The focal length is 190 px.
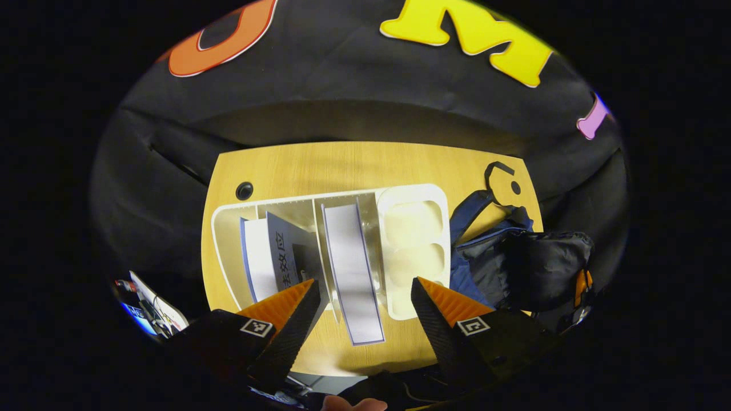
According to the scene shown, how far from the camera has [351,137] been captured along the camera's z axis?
458mm

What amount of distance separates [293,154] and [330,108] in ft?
0.593

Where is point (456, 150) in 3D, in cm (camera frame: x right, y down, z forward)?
(28.4, -20.2, 49.1)

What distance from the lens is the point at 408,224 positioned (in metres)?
0.227

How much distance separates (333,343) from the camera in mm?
305

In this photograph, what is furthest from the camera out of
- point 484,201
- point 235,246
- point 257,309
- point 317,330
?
point 484,201

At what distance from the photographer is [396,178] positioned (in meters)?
0.445

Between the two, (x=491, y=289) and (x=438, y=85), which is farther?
(x=491, y=289)

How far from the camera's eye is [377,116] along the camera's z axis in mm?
372

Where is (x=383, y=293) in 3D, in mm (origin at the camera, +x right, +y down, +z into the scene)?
(26, 137, 229)

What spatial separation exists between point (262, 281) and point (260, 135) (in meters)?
0.455

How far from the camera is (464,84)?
250 millimetres

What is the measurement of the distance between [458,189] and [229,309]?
2.328ft

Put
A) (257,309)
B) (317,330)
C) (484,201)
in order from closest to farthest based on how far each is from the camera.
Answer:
(257,309) → (317,330) → (484,201)

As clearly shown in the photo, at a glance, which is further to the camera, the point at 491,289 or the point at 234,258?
the point at 491,289

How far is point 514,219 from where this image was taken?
0.354m

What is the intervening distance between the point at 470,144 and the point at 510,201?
24.6cm

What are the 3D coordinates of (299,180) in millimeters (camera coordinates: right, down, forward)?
(-163, -77, 425)

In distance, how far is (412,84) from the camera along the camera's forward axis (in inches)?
10.76

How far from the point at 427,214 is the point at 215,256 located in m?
0.498

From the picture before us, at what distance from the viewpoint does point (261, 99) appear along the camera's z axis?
283 millimetres

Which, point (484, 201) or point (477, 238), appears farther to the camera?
point (484, 201)

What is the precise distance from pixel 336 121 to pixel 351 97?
8.8 centimetres
